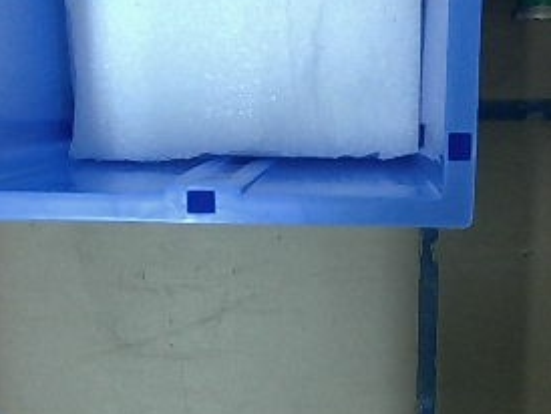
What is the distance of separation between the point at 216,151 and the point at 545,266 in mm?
180

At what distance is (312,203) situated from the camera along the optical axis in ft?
1.129

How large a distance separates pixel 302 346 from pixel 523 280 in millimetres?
122

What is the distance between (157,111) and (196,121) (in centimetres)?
1.9

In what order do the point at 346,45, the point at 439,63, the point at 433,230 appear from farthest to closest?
the point at 433,230 → the point at 346,45 → the point at 439,63

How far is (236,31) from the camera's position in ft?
1.463

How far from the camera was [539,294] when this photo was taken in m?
0.482

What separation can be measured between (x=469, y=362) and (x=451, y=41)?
21.0 centimetres

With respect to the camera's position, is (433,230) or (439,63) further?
(433,230)

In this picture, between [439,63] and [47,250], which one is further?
[47,250]

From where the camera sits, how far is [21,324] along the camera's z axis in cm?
50.5

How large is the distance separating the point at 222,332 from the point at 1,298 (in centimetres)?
12.0

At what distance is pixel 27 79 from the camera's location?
1.375 feet

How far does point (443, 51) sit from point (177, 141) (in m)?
0.150

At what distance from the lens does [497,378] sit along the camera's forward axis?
1.602 feet

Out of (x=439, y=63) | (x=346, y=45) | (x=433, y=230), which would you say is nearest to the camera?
(x=439, y=63)

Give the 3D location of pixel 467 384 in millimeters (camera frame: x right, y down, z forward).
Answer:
(103, 95, 490)

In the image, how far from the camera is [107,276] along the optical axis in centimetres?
49.9

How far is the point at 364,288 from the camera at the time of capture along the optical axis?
0.489 metres

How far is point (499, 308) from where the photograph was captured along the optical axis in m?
0.484

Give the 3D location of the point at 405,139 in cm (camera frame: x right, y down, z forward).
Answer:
(6.2, -3.2, 44.6)

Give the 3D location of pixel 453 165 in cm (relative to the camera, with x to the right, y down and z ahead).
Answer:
(6.5, -1.5, 34.0)

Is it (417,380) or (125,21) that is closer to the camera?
(125,21)
